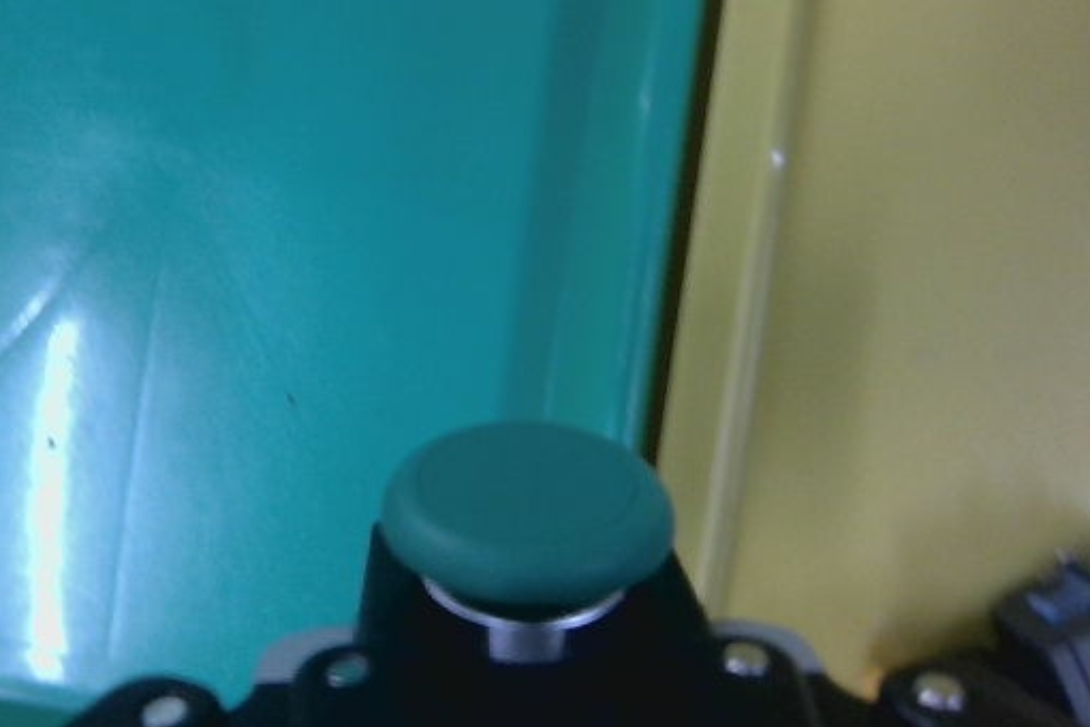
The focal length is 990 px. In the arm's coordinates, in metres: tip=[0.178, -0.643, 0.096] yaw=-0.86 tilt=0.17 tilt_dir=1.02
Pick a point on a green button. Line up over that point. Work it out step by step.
Green button: pixel (516, 512)
Going straight down, the gripper lands at: (515, 580)
Offset right in the picture ≈ 0.000 m
Offset up in the picture ≈ 0.014 m
Picture right, in the arm's axes = (cos(yaw), sin(yaw)) = (cos(-0.86), sin(-0.86)) = (0.652, -0.758)
Picture up, in the arm's axes = (-sin(yaw), cos(yaw)) = (0.758, 0.652)
Move = offset right × picture right + offset up × picture up = 0.000 × (0.652, -0.758) + 0.014 × (0.758, 0.652) = (0.011, 0.009) m
New position = tip + move = (0.178, -0.643) + (0.011, 0.009) = (0.189, -0.634) m
Distance to move = √(0.011² + 0.009²) = 0.014 m
Lined up to begin with (within 0.02 m)? 0.014 < 0.02, so yes
